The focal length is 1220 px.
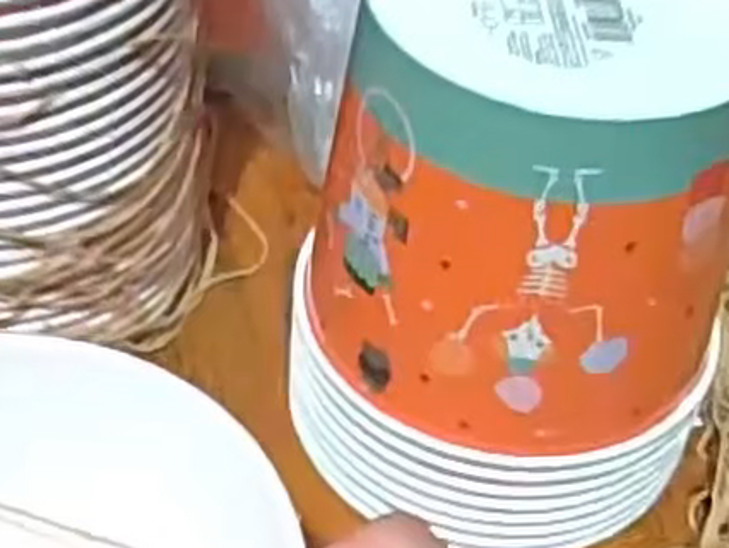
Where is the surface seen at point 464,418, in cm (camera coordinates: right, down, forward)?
(3.4, 4.9, 41.2)

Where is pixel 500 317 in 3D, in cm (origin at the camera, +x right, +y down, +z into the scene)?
(4.3, 1.4, 38.5)

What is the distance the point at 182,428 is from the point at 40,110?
151 mm

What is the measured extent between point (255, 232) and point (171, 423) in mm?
255

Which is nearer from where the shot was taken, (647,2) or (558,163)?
(558,163)

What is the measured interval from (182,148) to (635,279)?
200mm

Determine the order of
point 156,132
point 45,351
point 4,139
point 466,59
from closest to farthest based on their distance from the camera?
point 45,351, point 466,59, point 4,139, point 156,132

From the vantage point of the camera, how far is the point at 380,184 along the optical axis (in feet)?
1.263

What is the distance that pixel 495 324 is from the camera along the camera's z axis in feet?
1.268

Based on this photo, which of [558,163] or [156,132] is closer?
[558,163]

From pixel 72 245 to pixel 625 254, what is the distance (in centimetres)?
21.1

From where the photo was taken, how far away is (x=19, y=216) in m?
0.443

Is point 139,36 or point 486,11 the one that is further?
point 139,36

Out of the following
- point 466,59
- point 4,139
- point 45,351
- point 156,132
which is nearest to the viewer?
point 45,351

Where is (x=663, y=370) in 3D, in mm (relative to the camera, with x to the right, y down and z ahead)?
(101, 33, 415)

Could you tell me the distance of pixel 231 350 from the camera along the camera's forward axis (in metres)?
0.520

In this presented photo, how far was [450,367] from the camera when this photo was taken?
40.2 cm

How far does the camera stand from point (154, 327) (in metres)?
0.521

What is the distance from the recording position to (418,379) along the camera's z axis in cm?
41.2

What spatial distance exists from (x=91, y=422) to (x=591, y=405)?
0.556 ft

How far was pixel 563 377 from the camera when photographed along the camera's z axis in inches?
15.71

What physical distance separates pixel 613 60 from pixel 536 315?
3.21 inches

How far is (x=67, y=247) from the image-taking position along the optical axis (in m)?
0.461
